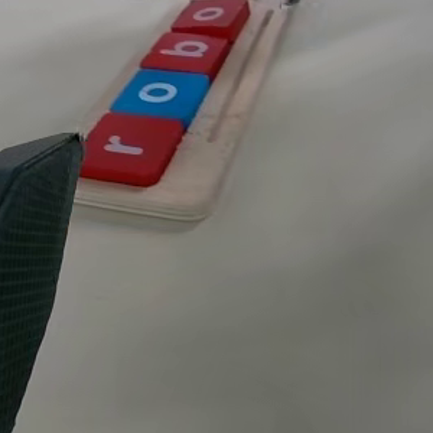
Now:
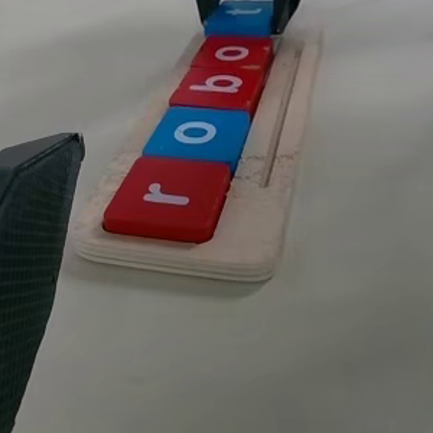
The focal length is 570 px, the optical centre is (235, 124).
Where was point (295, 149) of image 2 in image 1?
[239, 106]
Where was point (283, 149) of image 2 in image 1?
[234, 109]
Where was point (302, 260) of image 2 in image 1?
[241, 200]
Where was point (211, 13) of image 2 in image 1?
moved
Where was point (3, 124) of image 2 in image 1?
out of view
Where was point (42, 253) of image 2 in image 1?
on the gripper
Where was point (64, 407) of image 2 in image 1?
hidden
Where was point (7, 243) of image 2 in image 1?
on the gripper
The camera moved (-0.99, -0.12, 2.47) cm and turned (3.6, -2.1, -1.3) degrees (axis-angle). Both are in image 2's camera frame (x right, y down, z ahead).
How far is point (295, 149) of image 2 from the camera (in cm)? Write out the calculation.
Match in image 1: (239, 106)
Lens distortion: small
Without the rotation = (239, 106) rotated by (-3.6, 2.1, 1.3) degrees = (260, 142)
Disparity in x = 260 − 295 = -35 px
Pixels from centre = 260 − 235 = 25 px
Depth = (focal length × move right − pixels from centre × move ahead) ÷ disparity = (570 × (-0.99) − 25 × 2.47) ÷ (-35) = (-564.3 − 61.75) ÷ (-35) = -626.05 ÷ (-35) = 17.9 cm
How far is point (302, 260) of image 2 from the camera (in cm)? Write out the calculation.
Match in image 1: (241, 200)
Lens distortion: small
Without the rotation = (241, 200) rotated by (-3.6, 2.1, 1.3) degrees = (260, 237)
Disparity in x = 260 − 302 = -42 px
Pixels from centre = 260 − 235 = 25 px
Depth = (focal length × move right − pixels from centre × move ahead) ÷ disparity = (570 × (-0.99) − 25 × 2.47) ÷ (-42) = (-564.3 − 61.75) ÷ (-42) = -626.05 ÷ (-42) = 14.9 cm
